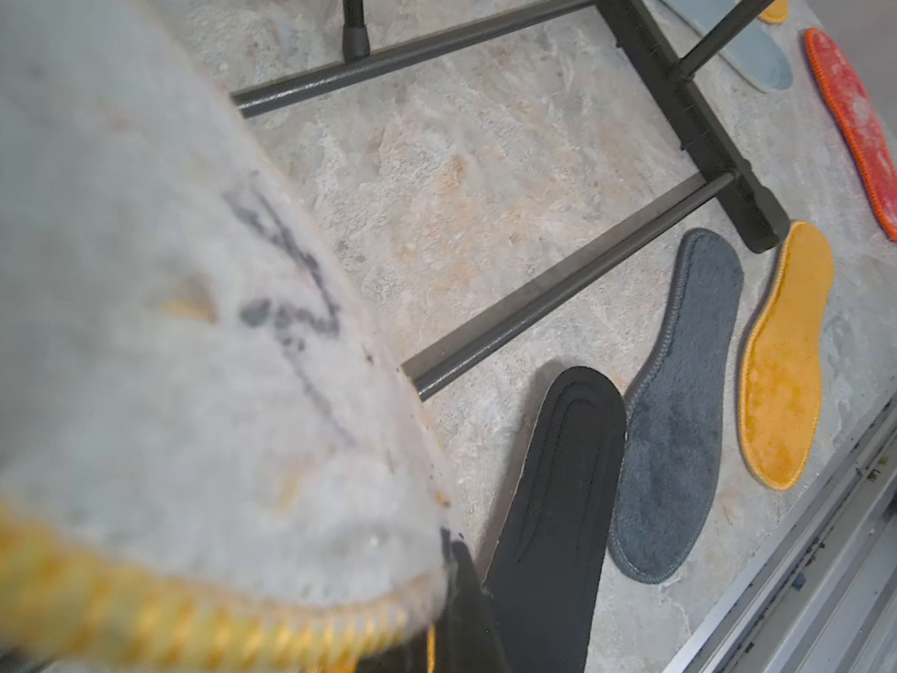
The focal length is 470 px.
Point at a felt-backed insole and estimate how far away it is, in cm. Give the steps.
Pixel: (674, 400)
Edges: (653, 583), (698, 229)
Size in pixels = sqrt((698 - 653)**2 + (583 - 229)**2) = 357 px
Physical size ~ 25.1 cm
Distance = focal length * physical size / size in pixels = 470 * 25.1 / 357 = 33.0 cm
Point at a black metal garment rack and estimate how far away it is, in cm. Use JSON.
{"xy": [702, 139], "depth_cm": 41.4}
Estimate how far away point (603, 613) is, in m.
0.28
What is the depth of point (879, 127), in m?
0.54
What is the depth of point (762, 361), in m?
0.37
